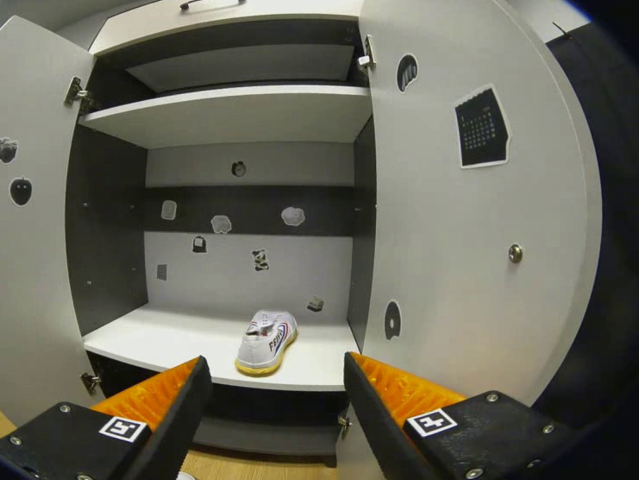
Checking: how far is the shoe cabinet at (235, 262) from my camera right now, in cm? A rough figure will do. -> Approx. 58 cm.
Checking: how far is the spot at (341, 243) from my camera right now, in cm? A rough figure will do. -> Approx. 59 cm.
Checking: how far is the spot at (266, 415) from my camera right now, in cm? A rough figure will do. -> Approx. 43 cm.
Checking: how far is the spot at (141, 161) from my camera right now, in cm? A rough figure will do. -> Approx. 51 cm.
